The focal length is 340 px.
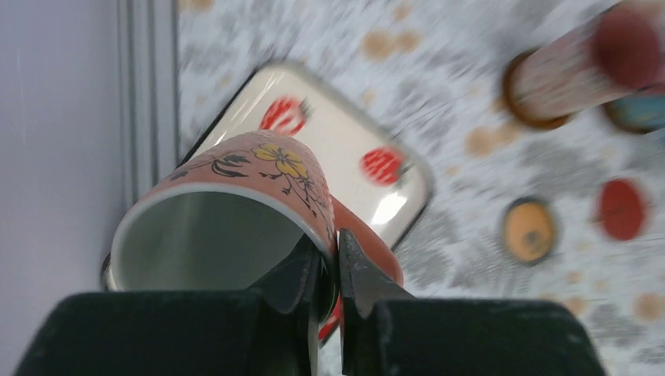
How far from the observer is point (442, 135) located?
1.421 ft

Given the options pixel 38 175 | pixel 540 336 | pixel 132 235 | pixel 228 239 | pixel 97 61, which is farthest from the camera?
pixel 97 61

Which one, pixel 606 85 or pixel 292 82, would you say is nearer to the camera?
pixel 606 85

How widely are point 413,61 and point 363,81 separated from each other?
0.071 metres

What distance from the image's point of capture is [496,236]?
43.9 centimetres

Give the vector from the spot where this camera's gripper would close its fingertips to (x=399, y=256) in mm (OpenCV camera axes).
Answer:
(85, 64, 280)

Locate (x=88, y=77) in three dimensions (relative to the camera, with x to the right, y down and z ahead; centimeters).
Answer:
(-27.5, -12.8, 37.3)

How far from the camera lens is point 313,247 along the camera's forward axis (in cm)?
11.3

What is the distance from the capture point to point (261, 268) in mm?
168

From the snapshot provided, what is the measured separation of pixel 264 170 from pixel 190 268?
0.066m

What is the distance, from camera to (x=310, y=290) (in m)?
0.080

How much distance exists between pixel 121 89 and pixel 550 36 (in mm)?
564

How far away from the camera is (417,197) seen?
426mm

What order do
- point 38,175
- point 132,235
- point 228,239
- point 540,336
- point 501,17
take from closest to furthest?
point 540,336, point 132,235, point 228,239, point 38,175, point 501,17

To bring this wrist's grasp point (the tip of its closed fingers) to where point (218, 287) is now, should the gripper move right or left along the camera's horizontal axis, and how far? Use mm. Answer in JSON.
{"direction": "left", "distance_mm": 52}

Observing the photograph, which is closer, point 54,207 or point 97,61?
point 54,207

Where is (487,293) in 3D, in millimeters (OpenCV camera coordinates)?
(200, 133, 438)

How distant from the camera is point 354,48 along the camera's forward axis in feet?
1.392

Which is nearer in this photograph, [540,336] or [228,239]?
[540,336]

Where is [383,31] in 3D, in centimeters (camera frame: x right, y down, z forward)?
(6.2, -20.4, 42.7)

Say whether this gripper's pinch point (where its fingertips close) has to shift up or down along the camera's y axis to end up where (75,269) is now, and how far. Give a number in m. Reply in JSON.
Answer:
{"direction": "down", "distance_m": 0.063}

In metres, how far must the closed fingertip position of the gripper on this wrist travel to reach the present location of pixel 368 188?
0.277

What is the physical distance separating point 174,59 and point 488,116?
405mm

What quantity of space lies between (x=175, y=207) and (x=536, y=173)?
451 millimetres

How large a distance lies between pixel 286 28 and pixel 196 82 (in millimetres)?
130

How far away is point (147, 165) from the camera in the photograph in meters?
0.420

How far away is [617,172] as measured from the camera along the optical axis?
1.484 feet
